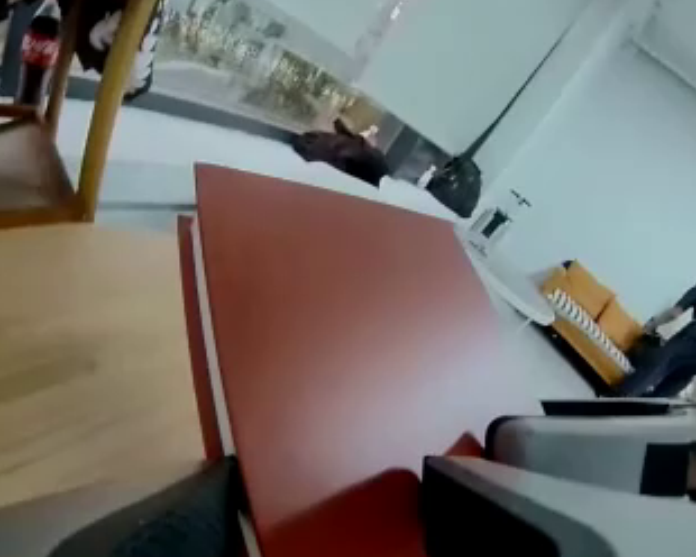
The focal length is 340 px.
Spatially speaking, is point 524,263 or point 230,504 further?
point 524,263

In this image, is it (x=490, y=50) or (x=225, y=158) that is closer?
(x=225, y=158)

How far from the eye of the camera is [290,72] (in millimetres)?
1022

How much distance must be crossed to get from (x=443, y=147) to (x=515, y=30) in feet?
2.53

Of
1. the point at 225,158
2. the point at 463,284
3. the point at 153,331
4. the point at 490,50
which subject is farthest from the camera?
the point at 490,50

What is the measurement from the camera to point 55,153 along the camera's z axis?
33.8cm

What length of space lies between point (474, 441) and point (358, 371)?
2.13 inches

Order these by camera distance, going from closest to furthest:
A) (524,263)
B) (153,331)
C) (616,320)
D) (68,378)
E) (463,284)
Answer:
(463,284) → (68,378) → (153,331) → (616,320) → (524,263)

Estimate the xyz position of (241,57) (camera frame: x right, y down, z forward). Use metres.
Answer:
(-0.307, -0.658, 0.883)

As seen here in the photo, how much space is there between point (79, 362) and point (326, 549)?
21.1 centimetres

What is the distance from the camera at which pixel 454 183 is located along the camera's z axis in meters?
2.21

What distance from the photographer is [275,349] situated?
9.7 cm

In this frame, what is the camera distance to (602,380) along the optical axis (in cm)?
250.3

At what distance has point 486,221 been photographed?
2.96m

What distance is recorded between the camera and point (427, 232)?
158 mm

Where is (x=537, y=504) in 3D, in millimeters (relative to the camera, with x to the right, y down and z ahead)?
(40, 46, 57)

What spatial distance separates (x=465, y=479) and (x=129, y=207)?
2.461ft

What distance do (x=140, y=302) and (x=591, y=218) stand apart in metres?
3.60

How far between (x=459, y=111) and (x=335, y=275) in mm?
1969

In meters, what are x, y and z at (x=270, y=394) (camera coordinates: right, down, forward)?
(-0.022, 0.033, 0.091)

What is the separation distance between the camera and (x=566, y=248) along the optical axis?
2977 mm

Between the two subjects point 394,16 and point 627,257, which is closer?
point 394,16

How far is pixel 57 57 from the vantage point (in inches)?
12.85
